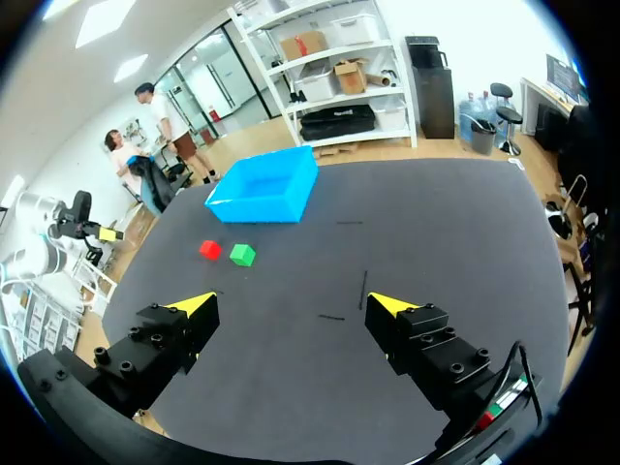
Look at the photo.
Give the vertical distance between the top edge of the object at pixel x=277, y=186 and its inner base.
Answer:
2.8 in
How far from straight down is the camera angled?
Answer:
43°
